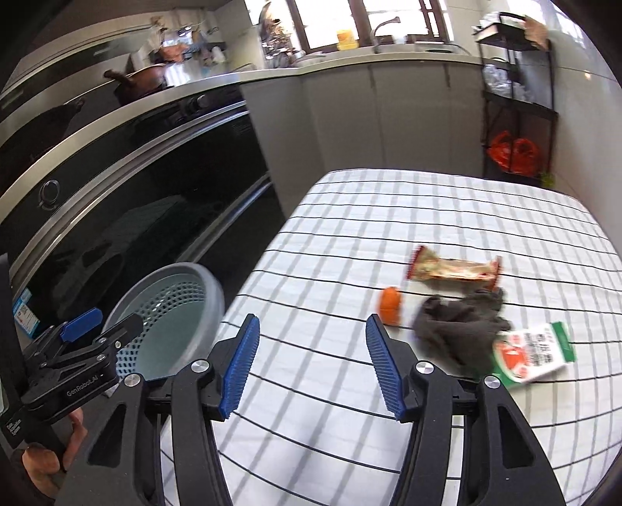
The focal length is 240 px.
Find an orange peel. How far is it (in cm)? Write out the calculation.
Position in the image: (390, 304)
Endpoints: (387, 326), (391, 286)
Size in pixels = sqrt((391 - 387)^2 + (326 - 286)^2) = 40 px
True size: about 4.2 cm
Distance from the camera = focal length * true size / size in pixels = 240 * 4.2 / 40 = 25.2 cm
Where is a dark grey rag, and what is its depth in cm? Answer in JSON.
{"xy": [455, 331], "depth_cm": 16.5}
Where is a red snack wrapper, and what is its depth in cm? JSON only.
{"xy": [453, 269], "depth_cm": 24.6}
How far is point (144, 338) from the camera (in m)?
0.38
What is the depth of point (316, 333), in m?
0.25
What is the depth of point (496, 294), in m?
0.19
